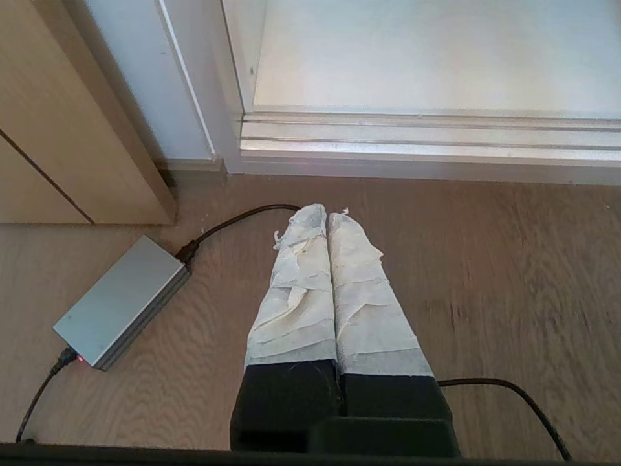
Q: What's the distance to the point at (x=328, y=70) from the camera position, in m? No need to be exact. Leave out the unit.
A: 0.87
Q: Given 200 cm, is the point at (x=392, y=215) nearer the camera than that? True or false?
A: true
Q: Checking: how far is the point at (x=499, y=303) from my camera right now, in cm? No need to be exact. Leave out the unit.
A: 75
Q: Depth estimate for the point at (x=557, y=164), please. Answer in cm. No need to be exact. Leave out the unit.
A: 81
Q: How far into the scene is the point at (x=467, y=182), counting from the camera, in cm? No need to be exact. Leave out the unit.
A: 85
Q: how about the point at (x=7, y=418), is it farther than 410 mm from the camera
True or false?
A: true
